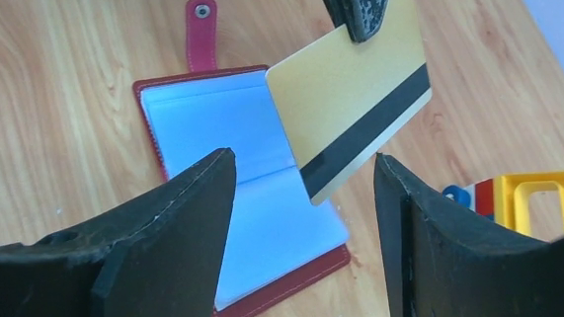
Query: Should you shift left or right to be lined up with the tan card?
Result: right
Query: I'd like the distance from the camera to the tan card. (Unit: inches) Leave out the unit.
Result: 6.1
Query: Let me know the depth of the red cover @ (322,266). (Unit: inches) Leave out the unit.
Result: 11.1
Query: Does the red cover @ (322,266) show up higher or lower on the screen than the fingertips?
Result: lower
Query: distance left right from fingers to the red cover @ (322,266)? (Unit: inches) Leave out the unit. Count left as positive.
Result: -0.3
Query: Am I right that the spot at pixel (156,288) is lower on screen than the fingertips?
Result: yes
